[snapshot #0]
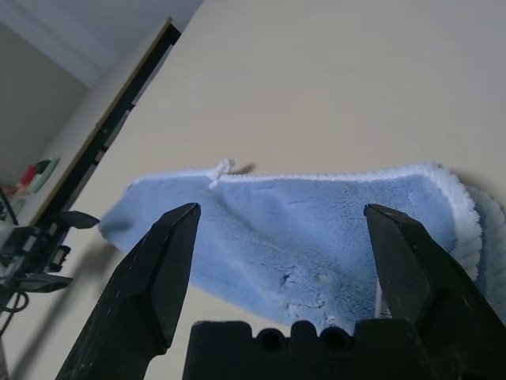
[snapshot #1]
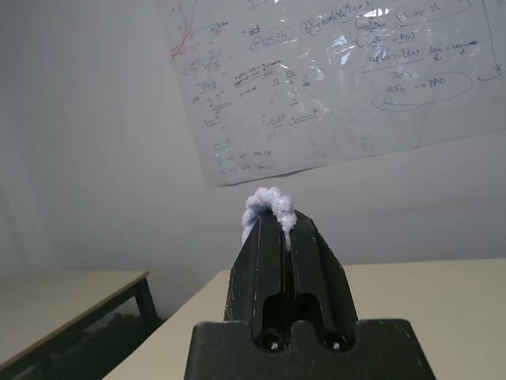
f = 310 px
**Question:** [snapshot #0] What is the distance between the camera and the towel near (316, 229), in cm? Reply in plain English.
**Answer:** It's 19.1 cm away.

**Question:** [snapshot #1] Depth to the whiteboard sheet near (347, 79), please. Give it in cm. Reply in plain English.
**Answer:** 95.7 cm.

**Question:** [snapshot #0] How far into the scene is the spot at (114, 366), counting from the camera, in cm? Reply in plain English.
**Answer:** Roughly 6.7 cm from the viewpoint.

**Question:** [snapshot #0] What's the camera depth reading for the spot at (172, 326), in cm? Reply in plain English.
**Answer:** 9.0 cm from the camera.

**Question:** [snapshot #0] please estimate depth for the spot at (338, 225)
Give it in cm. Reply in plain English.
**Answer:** That's 18.1 cm.

